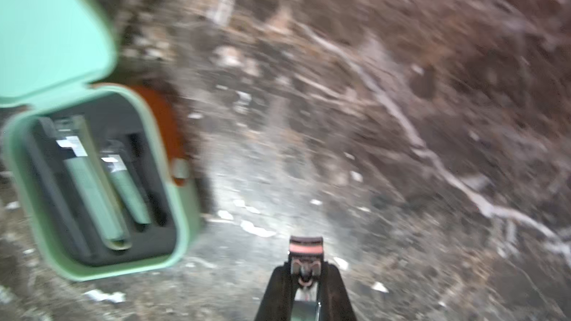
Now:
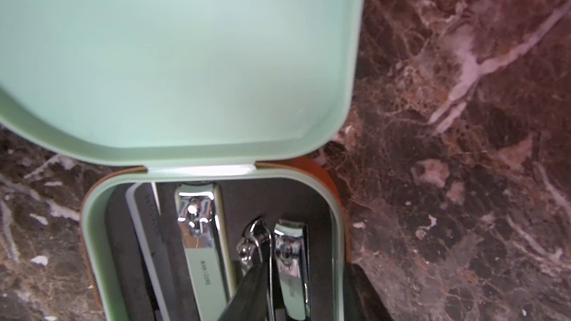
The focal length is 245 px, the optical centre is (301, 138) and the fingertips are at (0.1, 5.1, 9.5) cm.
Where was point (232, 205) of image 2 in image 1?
[93, 124]
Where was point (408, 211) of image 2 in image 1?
[222, 93]
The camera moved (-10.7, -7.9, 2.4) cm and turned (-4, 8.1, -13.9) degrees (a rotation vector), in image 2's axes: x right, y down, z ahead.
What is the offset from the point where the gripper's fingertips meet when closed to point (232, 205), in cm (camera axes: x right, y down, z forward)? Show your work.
Match in image 1: (93, 124)
Lens distortion: small
Corrected for the turn = (93, 124) rotated by (4, -8.1, 13.9) degrees = (35, 41)
Shift in x = 35 − 232 = -197 px
Pixels from centre = 35 − 301 = -266 px
Depth = (focal length × move right − pixels from centre × move ahead) ÷ shift = (245 × (-10.7) − (-266) × 2.4) ÷ (-197) = (-2621.5 − (-638.4)) ÷ (-197) = -1983.1 ÷ (-197) = 10.1 cm
Right of the camera ≈ -2.8 cm
Down from the camera ≈ 2.6 cm
Offset = (right, down, depth) − fingertips = (-2.8, 2.6, 10.1) − (0.1, 5.1, 9.5) = (-2.9, -2.5, 0.6) cm
Would closing now pinch that exact spot? no
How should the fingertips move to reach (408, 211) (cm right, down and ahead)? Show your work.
Match in image 1: (222, 93)
Lens distortion: small
Corrected for the turn = (222, 93) rotated by (4, -8.1, 13.9) degrees = (197, 49)
Shift in x = 197 − 408 = -211 px
Pixels from centre = 197 − 301 = -104 px
Depth = (focal length × move right − pixels from centre × move ahead) ÷ shift = (245 × (-10.7) − (-104) × 2.4) ÷ (-211) = (-2621.5 − (-249.6)) ÷ (-211) = -2371.9 ÷ (-211) = 11.2 cm
Right of the camera ≈ 4.9 cm
Down from the camera ≈ 3.1 cm
Offset = (right, down, depth) − fingertips = (4.9, 3.1, 11.2) − (0.1, 5.1, 9.5) = (4.8, -2.0, 1.7) cm
Would closing now pinch that exact spot? no
